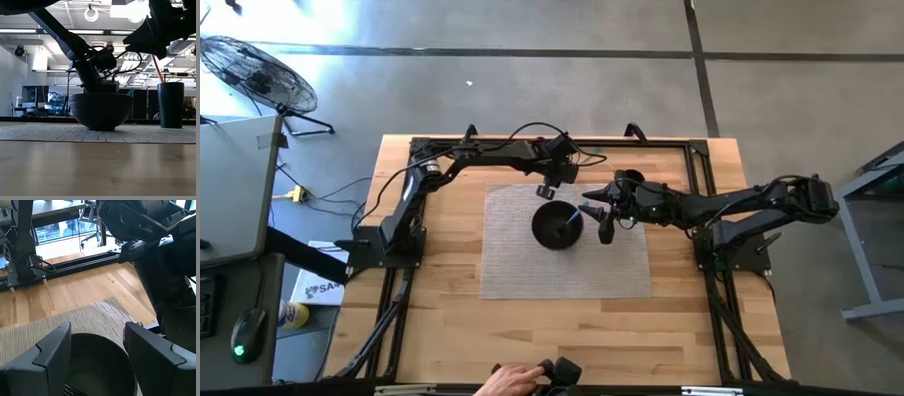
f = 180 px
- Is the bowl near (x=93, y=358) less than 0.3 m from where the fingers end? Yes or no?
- yes
